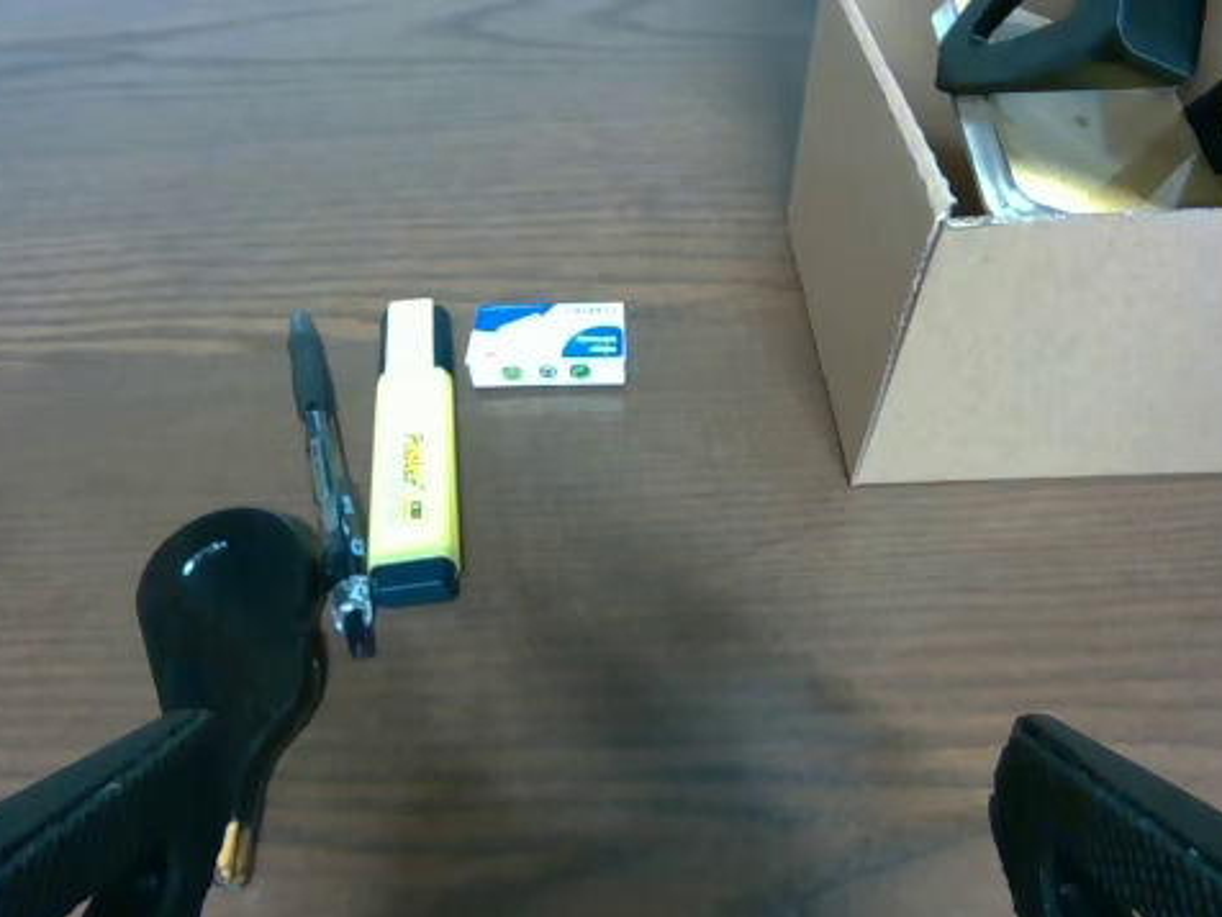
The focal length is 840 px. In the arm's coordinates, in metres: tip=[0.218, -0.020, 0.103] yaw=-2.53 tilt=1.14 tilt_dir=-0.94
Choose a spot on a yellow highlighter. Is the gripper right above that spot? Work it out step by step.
Yellow highlighter: at (412, 458)
Spot straight below the gripper: below the image
Gap right in the image ~ -0.060 m
Gap up in the image ~ 0.125 m
Image right, in the arm's axes = (cos(yaw), sin(yaw)) = (cos(-2.53), sin(-2.53)) = (-0.819, -0.574)
Image up, in the arm's axes = (-sin(yaw), cos(yaw)) = (0.574, -0.819)
Move = gap right * image right + gap up * image up = -0.060 * (-0.819, -0.574) + 0.125 * (0.574, -0.819) = (0.121, -0.068) m
New position = tip + move = (0.218, -0.020) + (0.121, -0.068) = (0.339, -0.088) m
Length of the move = sqrt(0.121**2 + (-0.068)**2) = 0.139 m
Lined up (within 0.02 m)? 0.139 >= 0.02, so no
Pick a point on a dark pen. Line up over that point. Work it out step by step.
Dark pen: at (309, 371)
Spot straight below the gripper: below the image
Gap right in the image ~ -0.103 m
Gap up in the image ~ 0.169 m
Image right, in the arm's axes = (cos(yaw), sin(yaw)) = (cos(-2.53), sin(-2.53)) = (-0.819, -0.574)
Image up, in the arm's axes = (-sin(yaw), cos(yaw)) = (0.574, -0.819)
Move = gap right * image right + gap up * image up = -0.103 * (-0.819, -0.574) + 0.169 * (0.574, -0.819) = (0.181, -0.079) m
New position = tip + move = (0.218, -0.020) + (0.181, -0.079) = (0.399, -0.099) m
Length of the move = sqrt(0.181**2 + (-0.079)**2) = 0.197 m
Already lined up (within 0.02 m)? 0.197 >= 0.02, so no
